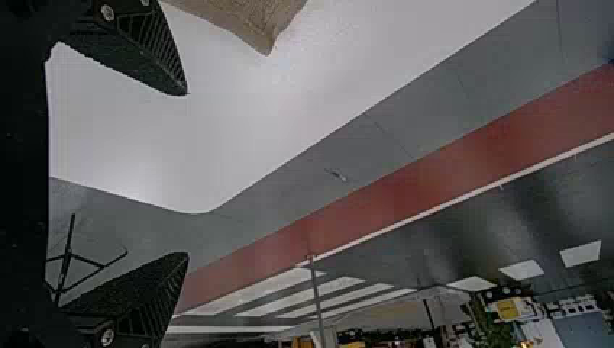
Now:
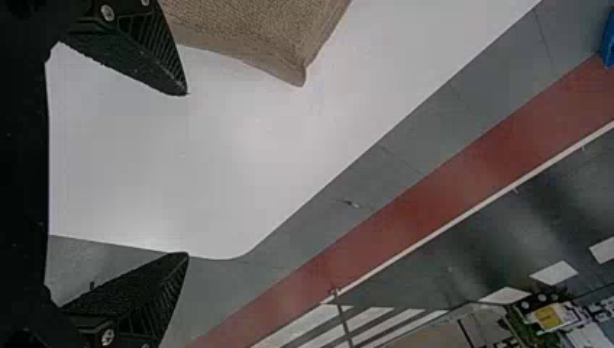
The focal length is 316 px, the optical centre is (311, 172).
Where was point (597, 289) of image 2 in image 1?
[559, 289]
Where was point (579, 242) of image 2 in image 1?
[552, 245]
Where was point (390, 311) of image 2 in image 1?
[361, 282]
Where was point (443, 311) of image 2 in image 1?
[412, 289]
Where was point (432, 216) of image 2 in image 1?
[416, 200]
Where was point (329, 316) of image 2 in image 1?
[302, 279]
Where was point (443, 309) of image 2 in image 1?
[412, 288]
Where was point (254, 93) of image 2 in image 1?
[219, 52]
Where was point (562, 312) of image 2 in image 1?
[521, 306]
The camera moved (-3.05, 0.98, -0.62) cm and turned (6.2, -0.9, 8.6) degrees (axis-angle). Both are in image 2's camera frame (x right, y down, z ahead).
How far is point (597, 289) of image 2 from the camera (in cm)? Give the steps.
Same point in image 1: (559, 289)
Lens distortion: small
Corrected for the turn = (559, 289) rotated by (-6.2, 0.9, -8.6) degrees = (596, 290)
Parallax in x = 596 − 597 = -1 px, too small to triangulate
Estimated depth ≈ 828.2 cm
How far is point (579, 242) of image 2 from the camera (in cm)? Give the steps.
Same point in image 1: (552, 245)
Lens distortion: small
Corrected for the turn = (552, 245) rotated by (-6.2, 0.9, -8.6) degrees = (577, 244)
Parallax in x = 577 − 579 = -2 px, too small to triangulate
Estimated depth ≈ 440.0 cm
